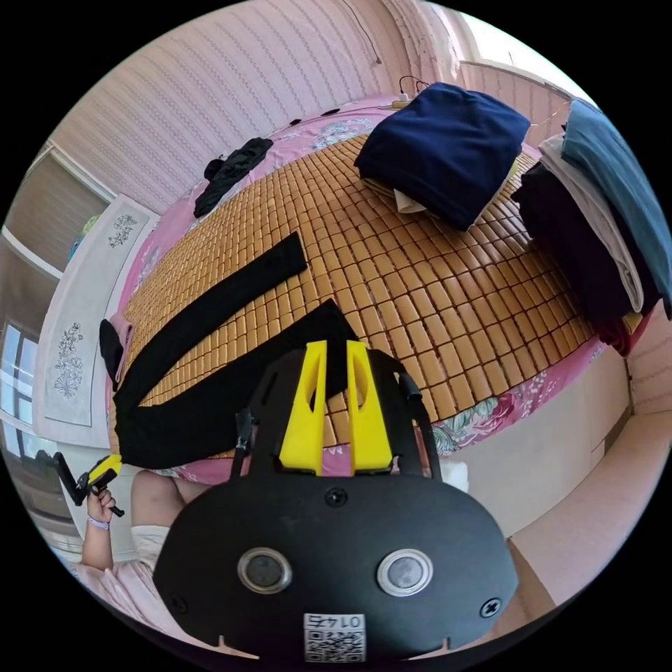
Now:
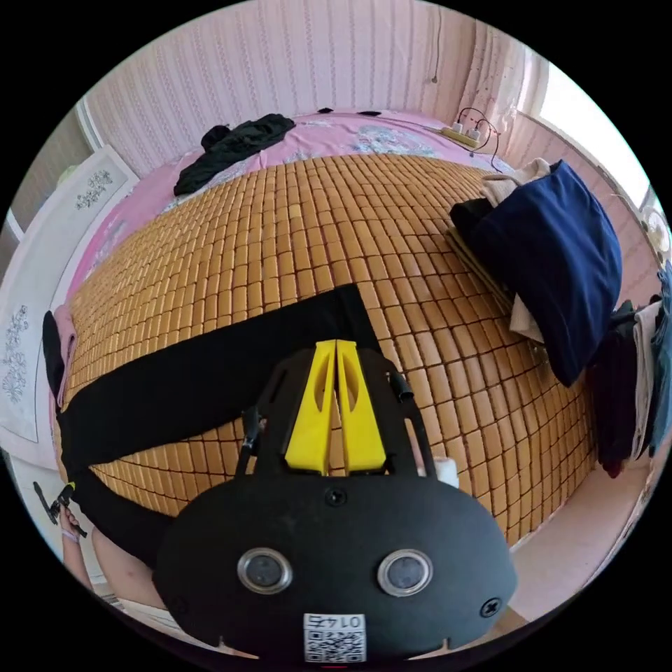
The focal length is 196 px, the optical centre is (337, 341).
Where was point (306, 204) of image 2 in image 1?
[276, 194]
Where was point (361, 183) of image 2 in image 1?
[311, 169]
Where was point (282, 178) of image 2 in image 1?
[264, 185]
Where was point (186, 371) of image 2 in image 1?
[212, 296]
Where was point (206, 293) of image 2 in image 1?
[223, 259]
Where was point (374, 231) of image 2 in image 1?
[314, 194]
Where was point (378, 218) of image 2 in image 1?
[318, 186]
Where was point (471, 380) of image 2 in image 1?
[371, 249]
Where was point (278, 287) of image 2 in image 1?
[261, 241]
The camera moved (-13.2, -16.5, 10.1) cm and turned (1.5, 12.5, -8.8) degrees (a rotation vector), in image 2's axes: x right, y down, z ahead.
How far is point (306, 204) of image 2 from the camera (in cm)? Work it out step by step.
Same point in image 1: (276, 194)
Lens distortion: too large to triangulate
Depth ~ 28.1 cm
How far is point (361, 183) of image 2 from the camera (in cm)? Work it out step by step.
Same point in image 1: (311, 169)
Lens distortion: too large to triangulate
Depth ~ 30.0 cm
